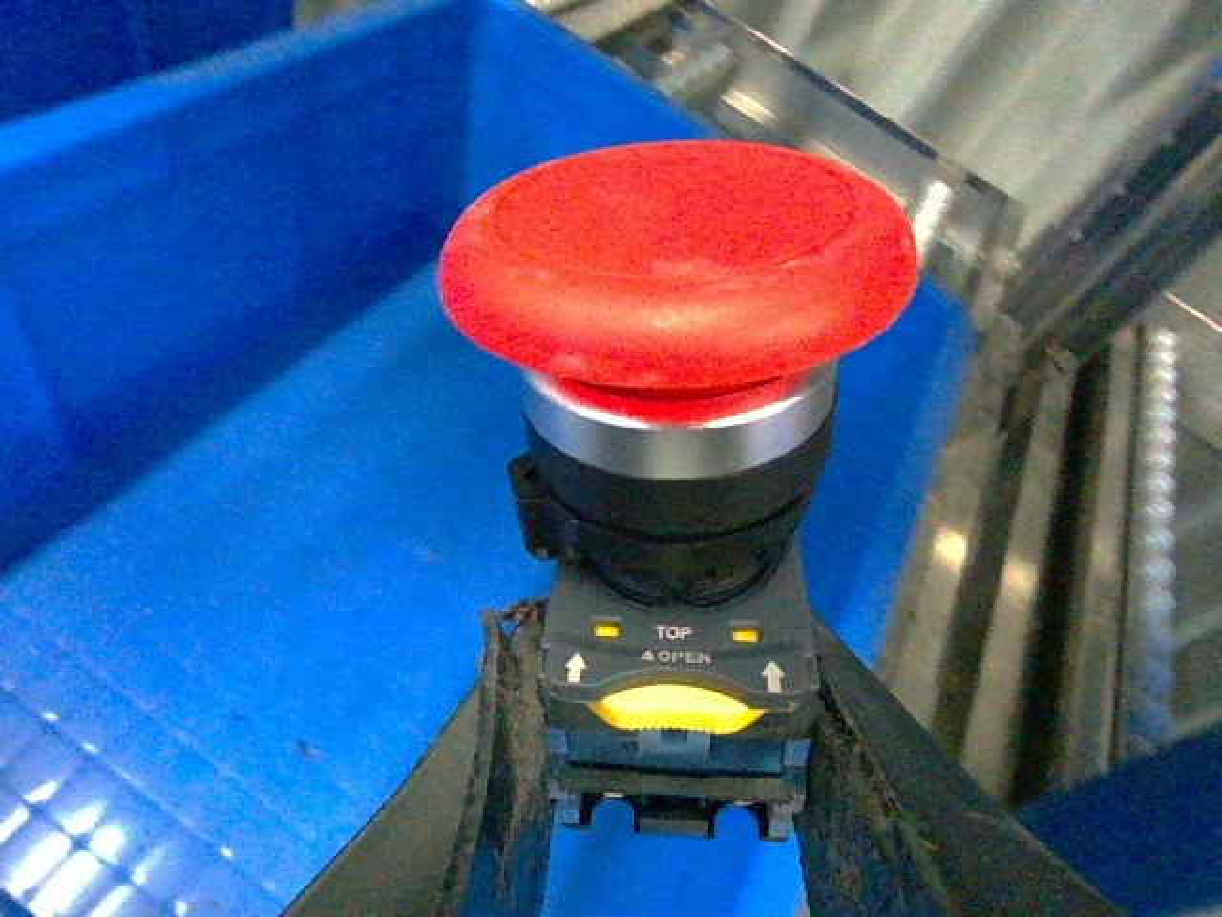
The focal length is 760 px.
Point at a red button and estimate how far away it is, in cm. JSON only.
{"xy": [678, 287], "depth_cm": 6.2}
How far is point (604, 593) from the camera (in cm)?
8.6
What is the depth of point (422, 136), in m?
0.445
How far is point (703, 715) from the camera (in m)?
0.079
